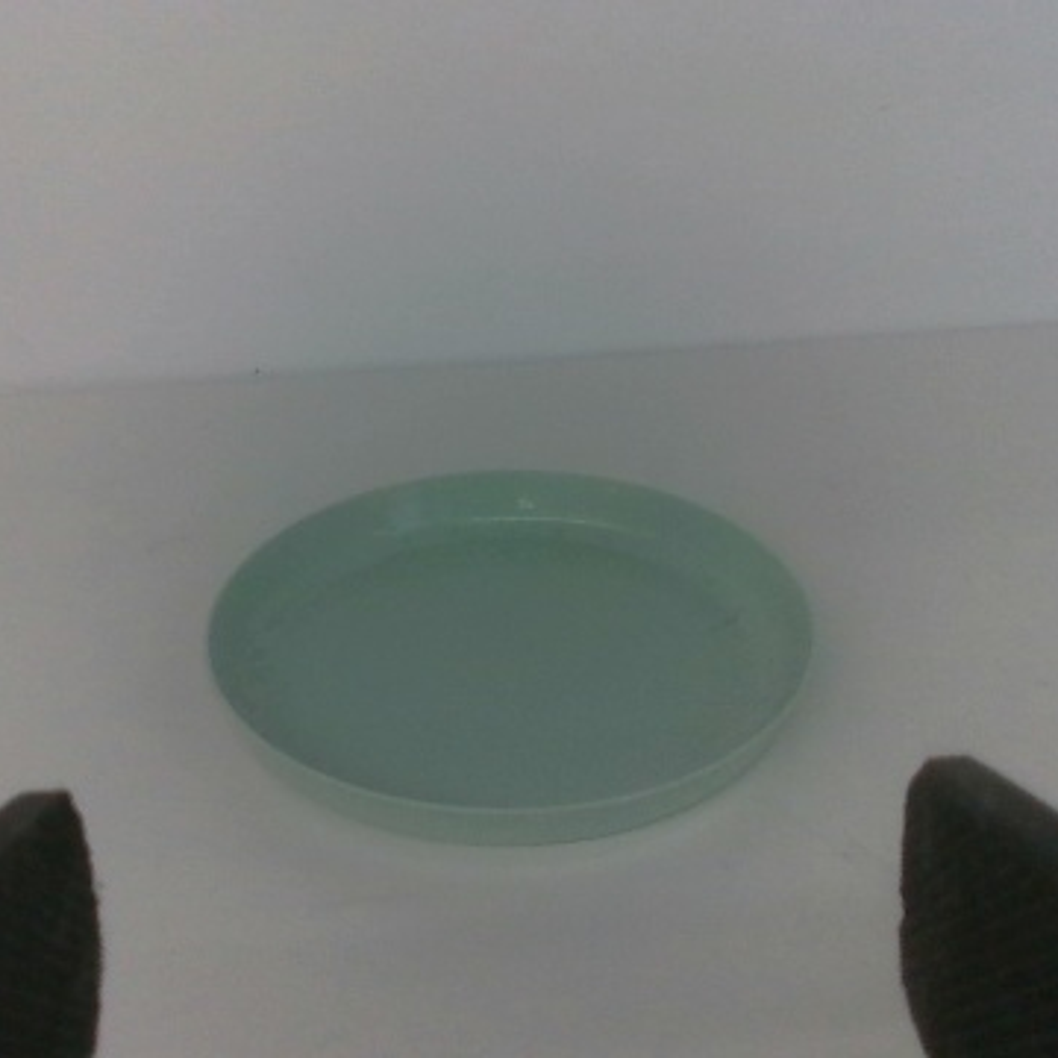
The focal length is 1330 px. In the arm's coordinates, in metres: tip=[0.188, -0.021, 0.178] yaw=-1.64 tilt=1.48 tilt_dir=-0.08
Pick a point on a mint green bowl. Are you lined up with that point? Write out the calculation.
Mint green bowl: pixel (512, 653)
Going straight down, the gripper lands: below the picture
Error right in the picture ≈ 0.011 m
Error up in the picture ≈ 0.263 m
Picture right, in the arm's axes = (cos(yaw), sin(yaw)) = (cos(-1.64), sin(-1.64)) = (-0.069, -0.998)
Picture up, in the arm's axes = (-sin(yaw), cos(yaw)) = (0.998, -0.069)
Move = error right × picture right + error up × picture up = 0.011 × (-0.069, -0.998) + 0.263 × (0.998, -0.069) = (0.262, -0.029) m
Target = tip + move = (0.188, -0.021) + (0.262, -0.029) = (0.450, -0.050) m
Distance to move = √(0.262² + (-0.029)²) = 0.264 m
Lined up (within 0.02 m)? 0.264 ≥ 0.02, so no
